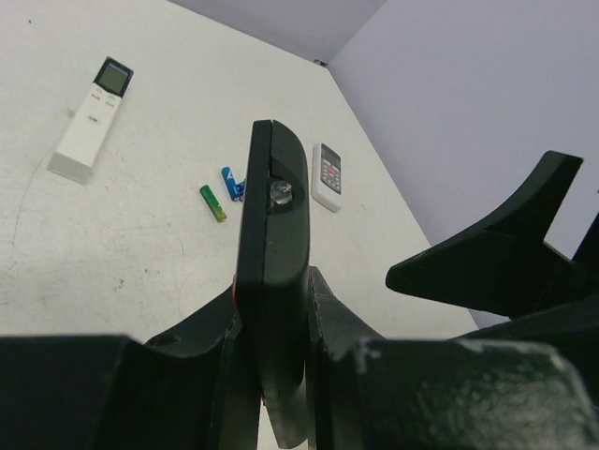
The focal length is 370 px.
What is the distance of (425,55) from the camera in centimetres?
77.0

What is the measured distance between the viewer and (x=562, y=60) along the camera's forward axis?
0.624 m

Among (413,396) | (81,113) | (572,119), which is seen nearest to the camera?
(413,396)

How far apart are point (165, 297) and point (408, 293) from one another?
205 millimetres

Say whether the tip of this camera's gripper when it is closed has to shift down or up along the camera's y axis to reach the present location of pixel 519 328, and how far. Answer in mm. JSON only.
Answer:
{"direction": "down", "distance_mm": 19}

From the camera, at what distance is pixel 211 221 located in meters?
0.394

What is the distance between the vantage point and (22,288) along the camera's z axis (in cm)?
25.0

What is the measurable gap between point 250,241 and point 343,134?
70.7 cm

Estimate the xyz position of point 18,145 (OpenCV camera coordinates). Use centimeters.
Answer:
(-22.7, -6.8, 29.6)

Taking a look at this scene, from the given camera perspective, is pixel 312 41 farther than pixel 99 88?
Yes

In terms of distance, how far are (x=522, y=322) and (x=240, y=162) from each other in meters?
0.396

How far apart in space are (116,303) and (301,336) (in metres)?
0.255

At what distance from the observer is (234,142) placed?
1.612 feet

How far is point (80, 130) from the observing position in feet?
1.026

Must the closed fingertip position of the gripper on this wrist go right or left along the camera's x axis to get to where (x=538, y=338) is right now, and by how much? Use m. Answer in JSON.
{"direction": "right", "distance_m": 0.087}

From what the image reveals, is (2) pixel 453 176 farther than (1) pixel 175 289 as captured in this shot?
Yes

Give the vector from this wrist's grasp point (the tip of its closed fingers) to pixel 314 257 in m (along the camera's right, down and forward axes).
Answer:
(0.028, 0.020, 0.333)

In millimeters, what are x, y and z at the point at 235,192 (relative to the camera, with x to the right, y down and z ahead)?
(-72, -42, 429)

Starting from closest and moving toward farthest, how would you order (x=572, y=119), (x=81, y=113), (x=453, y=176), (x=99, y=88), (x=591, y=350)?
(x=591, y=350) → (x=81, y=113) → (x=99, y=88) → (x=572, y=119) → (x=453, y=176)

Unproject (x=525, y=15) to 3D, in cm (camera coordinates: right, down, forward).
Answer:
(40.8, -38.2, 65.2)

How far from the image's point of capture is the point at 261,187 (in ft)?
0.264

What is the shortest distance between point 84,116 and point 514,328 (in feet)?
1.163

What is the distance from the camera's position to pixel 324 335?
0.079m

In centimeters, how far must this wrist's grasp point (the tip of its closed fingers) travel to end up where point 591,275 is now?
15.5

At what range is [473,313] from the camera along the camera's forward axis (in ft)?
2.422

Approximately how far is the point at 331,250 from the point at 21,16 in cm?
43.0

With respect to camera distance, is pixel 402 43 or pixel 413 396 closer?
pixel 413 396
